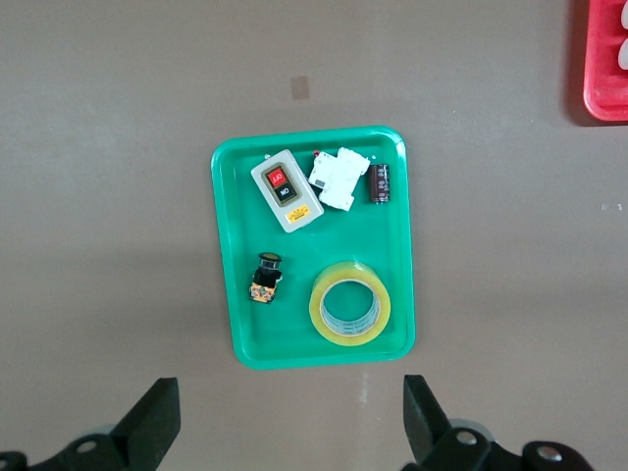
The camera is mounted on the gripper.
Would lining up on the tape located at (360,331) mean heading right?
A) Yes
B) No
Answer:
A)
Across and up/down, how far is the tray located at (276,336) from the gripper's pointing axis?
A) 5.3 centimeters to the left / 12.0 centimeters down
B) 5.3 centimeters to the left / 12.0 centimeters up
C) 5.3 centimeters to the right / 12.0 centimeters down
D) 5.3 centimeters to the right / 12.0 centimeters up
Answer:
A)
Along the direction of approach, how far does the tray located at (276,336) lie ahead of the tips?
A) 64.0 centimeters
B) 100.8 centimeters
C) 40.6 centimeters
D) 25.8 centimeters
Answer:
C)
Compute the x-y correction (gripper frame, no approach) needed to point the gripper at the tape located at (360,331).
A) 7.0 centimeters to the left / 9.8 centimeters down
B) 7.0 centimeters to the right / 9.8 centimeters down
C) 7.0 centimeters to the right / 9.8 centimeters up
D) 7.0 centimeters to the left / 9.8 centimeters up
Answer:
B)
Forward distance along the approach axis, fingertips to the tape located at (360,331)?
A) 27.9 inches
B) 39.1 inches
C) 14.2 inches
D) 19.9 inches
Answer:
C)
